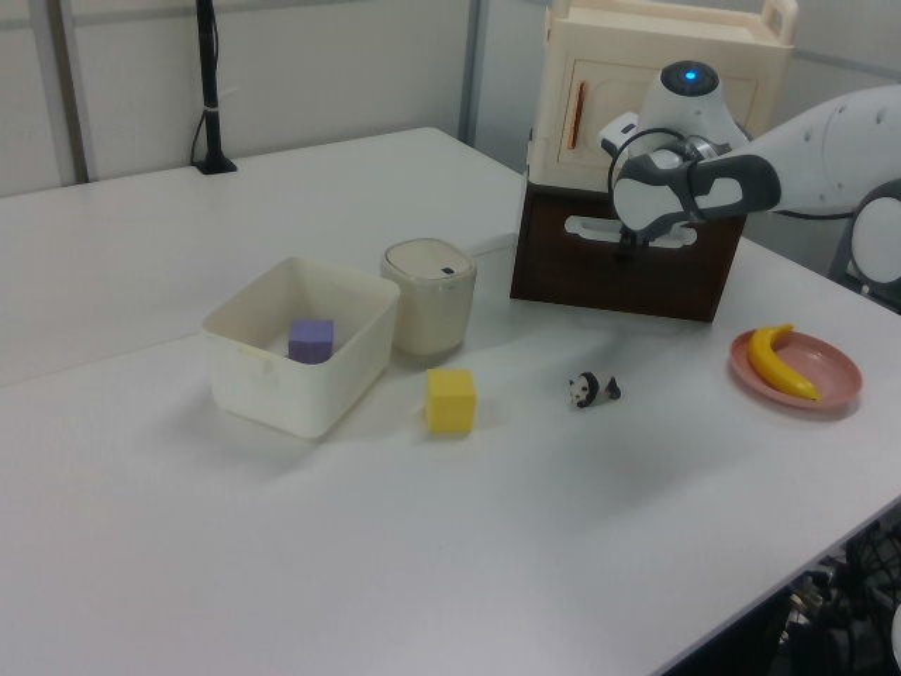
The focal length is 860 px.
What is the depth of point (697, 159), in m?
1.007
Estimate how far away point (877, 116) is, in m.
0.745
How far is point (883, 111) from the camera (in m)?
0.742
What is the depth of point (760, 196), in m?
0.858
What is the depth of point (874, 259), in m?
0.677
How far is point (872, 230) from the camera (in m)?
0.677
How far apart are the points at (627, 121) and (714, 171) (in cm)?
31.4
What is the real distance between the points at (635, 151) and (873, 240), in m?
0.490
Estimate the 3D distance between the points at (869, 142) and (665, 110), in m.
0.323
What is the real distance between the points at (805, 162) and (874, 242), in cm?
17.2
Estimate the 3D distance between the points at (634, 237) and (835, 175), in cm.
45.5
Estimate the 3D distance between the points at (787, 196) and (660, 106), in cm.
24.7
